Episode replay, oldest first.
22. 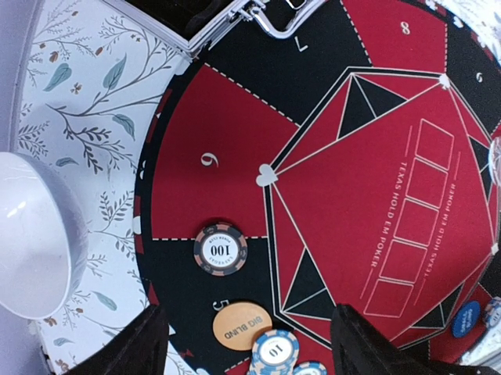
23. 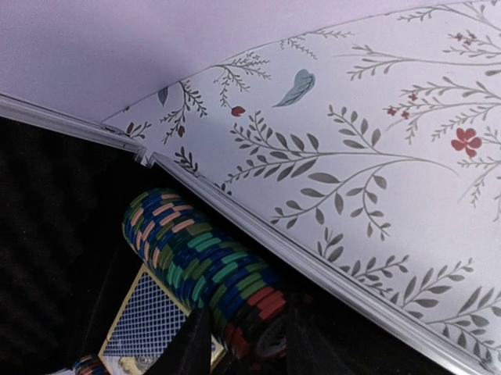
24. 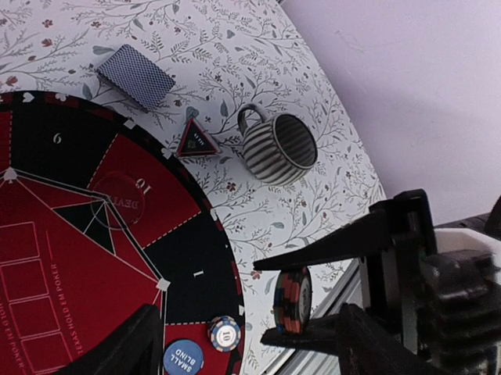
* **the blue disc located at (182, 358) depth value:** 24.5 centimeters
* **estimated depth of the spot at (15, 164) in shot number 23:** 7.9 centimeters
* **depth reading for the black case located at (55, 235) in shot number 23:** 11.6 centimeters
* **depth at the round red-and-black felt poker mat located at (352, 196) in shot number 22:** 20.0 centimeters
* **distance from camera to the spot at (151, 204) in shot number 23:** 11.7 centimeters
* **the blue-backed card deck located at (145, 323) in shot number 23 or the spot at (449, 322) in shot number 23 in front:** The spot at (449, 322) in shot number 23
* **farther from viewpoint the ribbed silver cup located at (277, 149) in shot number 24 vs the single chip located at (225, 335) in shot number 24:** The ribbed silver cup
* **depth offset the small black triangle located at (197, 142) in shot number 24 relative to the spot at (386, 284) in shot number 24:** 21.3 centimeters
